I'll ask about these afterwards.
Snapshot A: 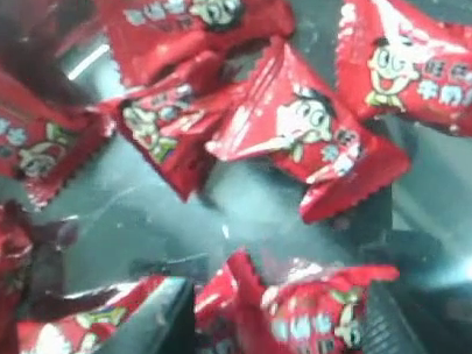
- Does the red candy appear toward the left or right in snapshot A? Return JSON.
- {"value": "right"}
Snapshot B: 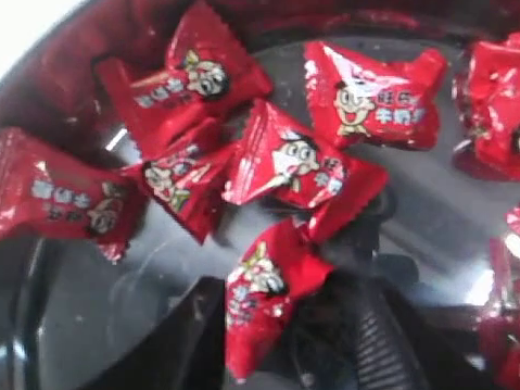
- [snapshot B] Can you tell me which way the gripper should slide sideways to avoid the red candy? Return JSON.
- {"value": "right"}
